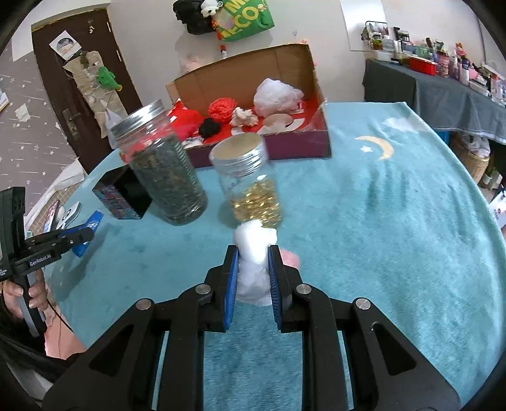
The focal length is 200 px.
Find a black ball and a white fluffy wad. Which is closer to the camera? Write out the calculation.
Black ball: pixel (210, 127), depth ≈ 34.0 cm
White fluffy wad: pixel (254, 253), depth ≈ 11.0 cm
Comparison: 11.0 < 34.0
Closer: white fluffy wad
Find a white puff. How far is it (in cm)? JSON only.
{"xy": [276, 95], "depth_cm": 32.3}
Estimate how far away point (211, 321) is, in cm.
6.4
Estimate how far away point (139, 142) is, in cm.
14.1
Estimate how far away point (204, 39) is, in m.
0.977
